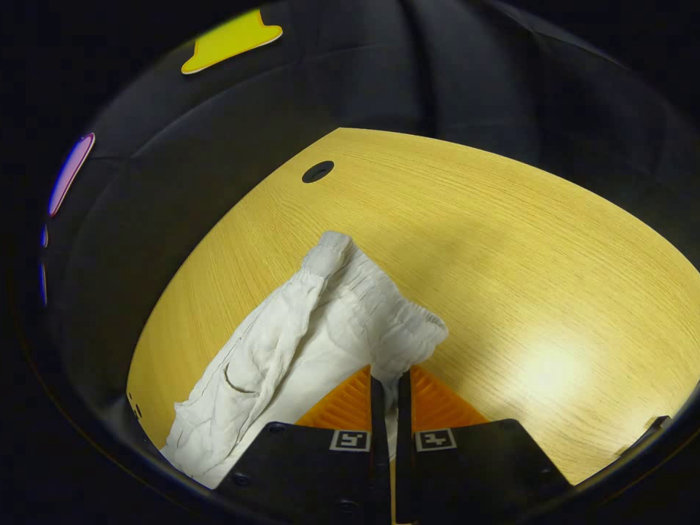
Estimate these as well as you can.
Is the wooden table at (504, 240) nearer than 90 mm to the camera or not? No.
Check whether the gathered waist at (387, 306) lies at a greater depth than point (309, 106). No.
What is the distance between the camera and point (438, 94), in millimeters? Around 350 mm.
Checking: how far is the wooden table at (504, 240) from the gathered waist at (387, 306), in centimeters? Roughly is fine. Around 11 cm.
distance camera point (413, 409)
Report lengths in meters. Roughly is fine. Around 0.08 m.
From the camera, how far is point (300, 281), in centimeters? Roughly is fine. Around 19 cm.
